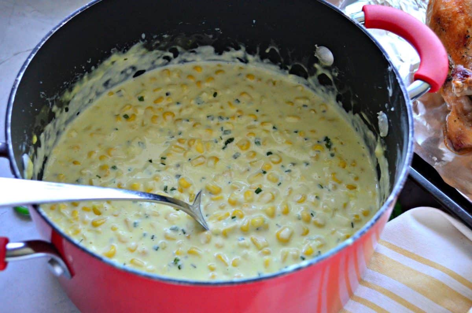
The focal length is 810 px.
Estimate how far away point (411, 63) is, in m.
0.685
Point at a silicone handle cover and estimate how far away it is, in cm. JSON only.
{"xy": [415, 38], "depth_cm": 53.1}
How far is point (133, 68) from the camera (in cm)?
64.2
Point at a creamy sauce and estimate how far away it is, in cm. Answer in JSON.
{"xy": [223, 156], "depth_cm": 58.8}
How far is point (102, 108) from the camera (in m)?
0.625
